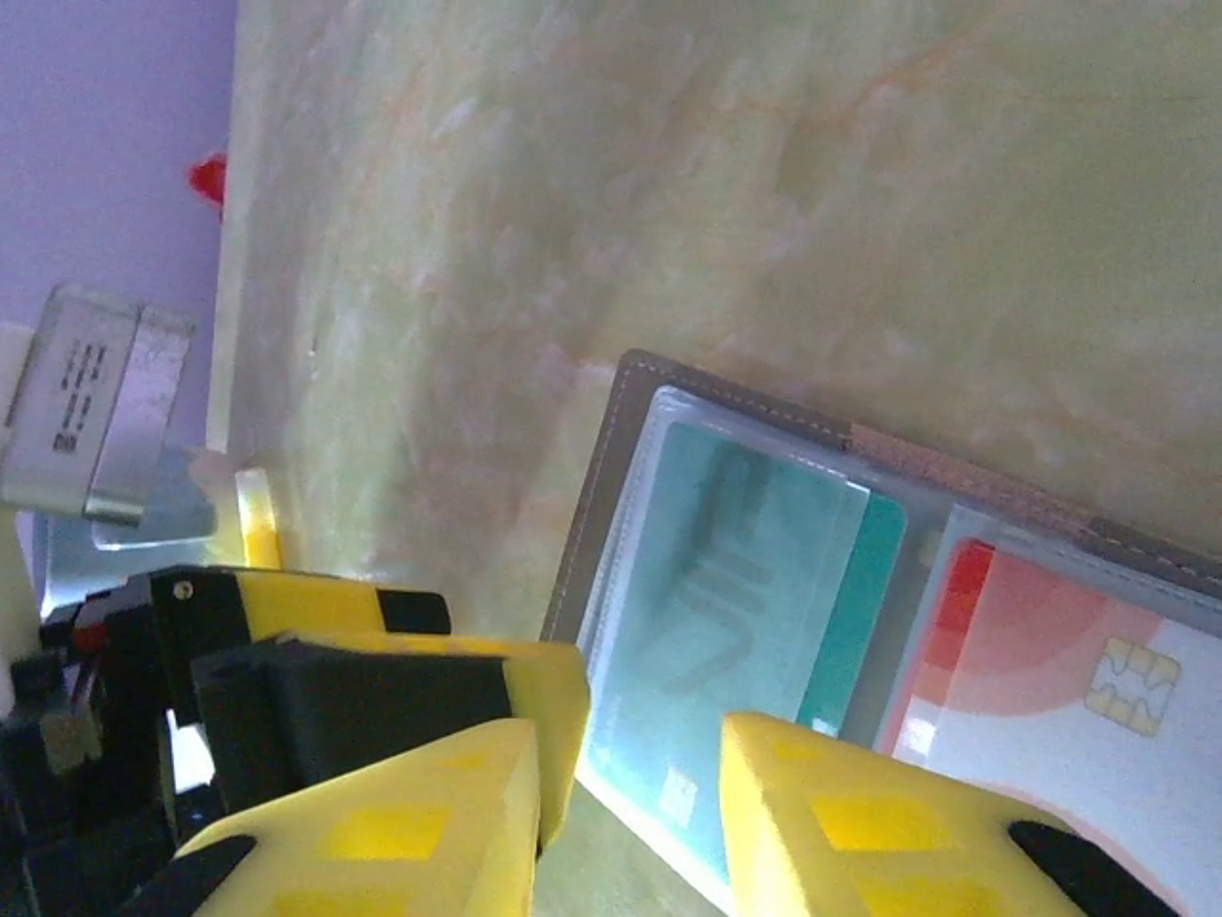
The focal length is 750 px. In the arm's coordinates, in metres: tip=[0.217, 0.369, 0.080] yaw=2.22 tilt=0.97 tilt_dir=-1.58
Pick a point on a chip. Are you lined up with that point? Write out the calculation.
Chip: at (1135, 686)
Spot straight below the gripper: (869, 684)
Offset right in the image ≈ 0.040 m
Offset up in the image ≈ 0.005 m
Image right, in the arm's axes = (cos(yaw), sin(yaw)) = (cos(2.22), sin(2.22)) = (-0.605, 0.797)
Image up, in the arm's axes = (-sin(yaw), cos(yaw)) = (-0.797, -0.605)
Move = offset right × image right + offset up × image up = 0.040 × (-0.605, 0.797) + 0.005 × (-0.797, -0.605) = (-0.028, 0.029) m
Goal = tip + move = (0.217, 0.369) + (-0.028, 0.029) = (0.189, 0.398) m
Distance to move = √((-0.028)² + 0.029²) = 0.040 m
Lined up (within 0.02 m)? 0.040 ≥ 0.02, so no
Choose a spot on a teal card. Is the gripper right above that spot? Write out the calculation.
Teal card: at (736, 602)
Spot straight below the gripper: (869, 684)
Offset right in the image ≈ -0.029 m
Offset up in the image ≈ 0.012 m
Image right, in the arm's axes = (cos(yaw), sin(yaw)) = (cos(2.22), sin(2.22)) = (-0.605, 0.797)
Image up, in the arm's axes = (-sin(yaw), cos(yaw)) = (-0.797, -0.605)
Move = offset right × image right + offset up × image up = -0.029 × (-0.605, 0.797) + 0.012 × (-0.797, -0.605) = (0.008, -0.030) m
Goal = tip + move = (0.217, 0.369) + (0.008, -0.030) = (0.225, 0.339) m
Distance to move = √(0.008² + (-0.030)²) = 0.031 m
Lined up (within 0.02 m)? 0.031 ≥ 0.02, so no
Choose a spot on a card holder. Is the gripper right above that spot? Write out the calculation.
Card holder: at (608, 501)
Spot straight below the gripper: (869, 684)
Offset right in the image ≈ -0.078 m
Offset up in the image ≈ 0.035 m
Image right, in the arm's axes = (cos(yaw), sin(yaw)) = (cos(2.22), sin(2.22)) = (-0.605, 0.797)
Image up, in the arm's axes = (-sin(yaw), cos(yaw)) = (-0.797, -0.605)
Move = offset right × image right + offset up × image up = -0.078 × (-0.605, 0.797) + 0.035 × (-0.797, -0.605) = (0.019, -0.083) m
Goal = tip + move = (0.217, 0.369) + (0.019, -0.083) = (0.236, 0.286) m
Distance to move = √(0.019² + (-0.083)²) = 0.085 m
Lined up (within 0.02 m)? 0.085 ≥ 0.02, so no
